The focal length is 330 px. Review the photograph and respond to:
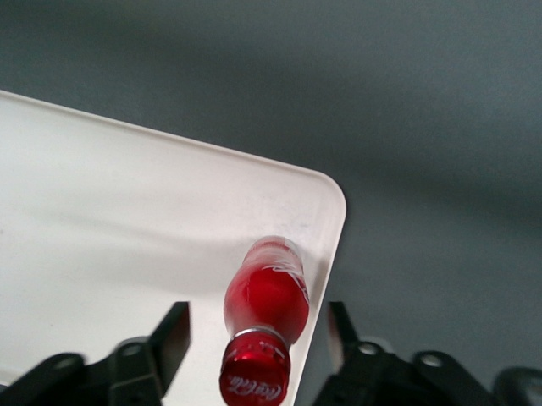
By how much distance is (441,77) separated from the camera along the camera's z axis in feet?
0.974

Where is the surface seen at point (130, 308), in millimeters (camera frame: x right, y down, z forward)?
(-138, 101, 311)

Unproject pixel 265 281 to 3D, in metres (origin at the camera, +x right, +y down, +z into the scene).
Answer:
(-0.005, 0.044, 0.183)

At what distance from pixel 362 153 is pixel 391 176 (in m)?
0.035

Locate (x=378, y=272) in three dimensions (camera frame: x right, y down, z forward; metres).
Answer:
(0.098, 0.066, 0.308)

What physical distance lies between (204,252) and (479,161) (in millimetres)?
271

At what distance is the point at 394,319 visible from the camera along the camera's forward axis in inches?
12.23

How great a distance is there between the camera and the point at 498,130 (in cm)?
29.9

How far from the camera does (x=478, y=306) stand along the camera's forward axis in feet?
1.014

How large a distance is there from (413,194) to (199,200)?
0.200 metres

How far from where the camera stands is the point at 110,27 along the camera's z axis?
29.7 centimetres

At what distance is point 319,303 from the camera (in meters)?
0.309

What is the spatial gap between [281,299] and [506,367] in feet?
0.919

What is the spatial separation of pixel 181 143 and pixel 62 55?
137 mm

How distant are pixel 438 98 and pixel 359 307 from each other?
8.21 inches

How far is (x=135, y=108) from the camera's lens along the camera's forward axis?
0.301 metres

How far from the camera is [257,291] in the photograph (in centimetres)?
17.7

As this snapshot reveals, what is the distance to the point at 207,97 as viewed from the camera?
30.0 centimetres
